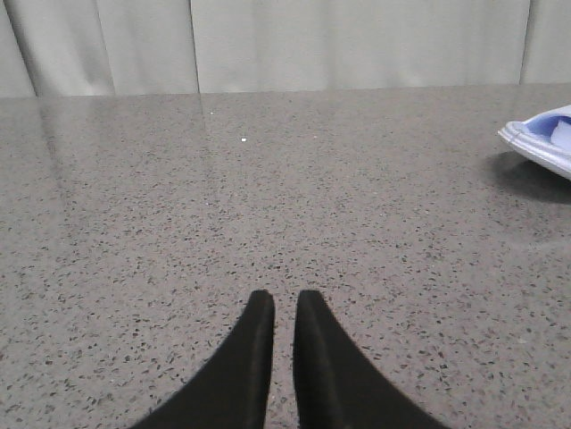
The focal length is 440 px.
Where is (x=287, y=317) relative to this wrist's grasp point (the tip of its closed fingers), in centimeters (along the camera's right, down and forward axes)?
(0.1, 2.7, 10.2)

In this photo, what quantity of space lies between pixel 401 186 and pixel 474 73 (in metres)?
0.349

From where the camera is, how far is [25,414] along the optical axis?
17.6cm

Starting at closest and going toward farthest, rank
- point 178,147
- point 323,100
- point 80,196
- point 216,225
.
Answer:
point 216,225
point 80,196
point 178,147
point 323,100

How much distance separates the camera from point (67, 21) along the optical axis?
0.587 meters

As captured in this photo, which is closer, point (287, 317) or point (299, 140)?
point (287, 317)

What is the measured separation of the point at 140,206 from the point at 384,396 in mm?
286

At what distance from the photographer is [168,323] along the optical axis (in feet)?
0.714

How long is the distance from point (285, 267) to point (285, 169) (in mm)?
140

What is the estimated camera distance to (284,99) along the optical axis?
577mm

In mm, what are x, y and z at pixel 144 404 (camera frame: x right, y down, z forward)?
(-57, 83, 178)

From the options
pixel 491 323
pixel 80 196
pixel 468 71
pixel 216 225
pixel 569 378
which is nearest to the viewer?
pixel 569 378

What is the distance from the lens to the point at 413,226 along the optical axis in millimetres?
288

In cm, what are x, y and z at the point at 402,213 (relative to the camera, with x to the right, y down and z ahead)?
(8.0, 1.1, 30.3)

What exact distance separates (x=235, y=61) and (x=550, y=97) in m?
0.395

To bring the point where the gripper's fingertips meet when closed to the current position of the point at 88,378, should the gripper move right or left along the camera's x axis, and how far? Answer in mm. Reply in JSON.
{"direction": "left", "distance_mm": 84}

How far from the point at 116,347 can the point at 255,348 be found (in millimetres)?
149

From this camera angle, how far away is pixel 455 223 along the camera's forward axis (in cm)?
28.9

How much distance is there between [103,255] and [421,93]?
0.450m

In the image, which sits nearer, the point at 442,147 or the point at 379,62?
the point at 442,147

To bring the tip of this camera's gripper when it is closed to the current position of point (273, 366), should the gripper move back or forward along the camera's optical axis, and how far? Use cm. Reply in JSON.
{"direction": "forward", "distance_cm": 7.6}

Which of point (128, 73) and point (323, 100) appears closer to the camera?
point (323, 100)

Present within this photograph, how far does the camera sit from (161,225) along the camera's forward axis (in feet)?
0.988

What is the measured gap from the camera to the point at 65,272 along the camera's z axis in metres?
0.259

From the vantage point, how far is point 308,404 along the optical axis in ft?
0.284

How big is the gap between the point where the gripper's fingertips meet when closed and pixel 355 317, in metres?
0.109

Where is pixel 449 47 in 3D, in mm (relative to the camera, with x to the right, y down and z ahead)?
(216, -197, 588)
